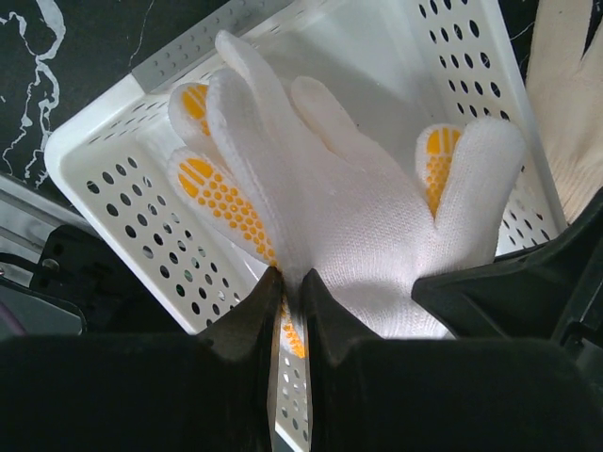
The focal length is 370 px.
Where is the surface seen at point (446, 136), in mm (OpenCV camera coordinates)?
(70, -43, 170)

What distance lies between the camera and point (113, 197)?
0.670 ft

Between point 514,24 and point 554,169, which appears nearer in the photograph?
point 514,24

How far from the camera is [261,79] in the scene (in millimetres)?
140

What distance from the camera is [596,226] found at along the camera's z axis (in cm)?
12.0

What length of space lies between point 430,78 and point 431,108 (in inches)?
0.75

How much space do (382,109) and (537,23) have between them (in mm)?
102

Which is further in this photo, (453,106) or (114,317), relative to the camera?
(114,317)

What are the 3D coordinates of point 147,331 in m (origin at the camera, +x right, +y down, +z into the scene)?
(-0.098, 0.068, 0.245)

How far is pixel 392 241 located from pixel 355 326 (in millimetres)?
94

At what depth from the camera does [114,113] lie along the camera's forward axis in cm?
17.3

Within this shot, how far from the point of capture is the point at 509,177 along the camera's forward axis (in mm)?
164

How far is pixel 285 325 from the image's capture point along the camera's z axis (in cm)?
14.4

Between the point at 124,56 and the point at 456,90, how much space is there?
0.666ft

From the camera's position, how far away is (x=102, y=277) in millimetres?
286

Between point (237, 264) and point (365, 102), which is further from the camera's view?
point (237, 264)

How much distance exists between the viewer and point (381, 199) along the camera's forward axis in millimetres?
164

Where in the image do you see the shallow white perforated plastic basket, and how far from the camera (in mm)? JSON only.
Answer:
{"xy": [122, 188], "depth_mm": 216}
